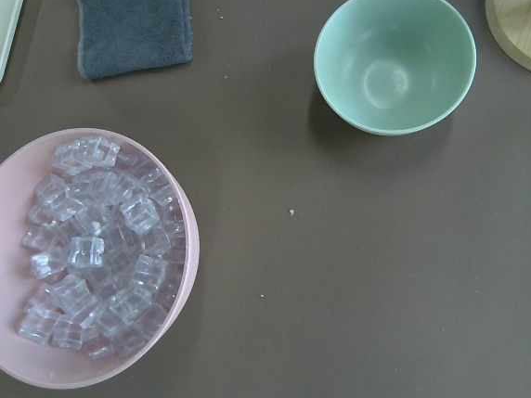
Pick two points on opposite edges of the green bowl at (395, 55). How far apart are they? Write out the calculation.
Real size ~ 13.4 cm
Opposite edges: (314, 60), (475, 60)
Size in pixels = 475 - 314 = 161 px
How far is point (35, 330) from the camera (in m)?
0.36
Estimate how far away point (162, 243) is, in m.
0.35
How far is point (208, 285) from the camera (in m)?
0.41
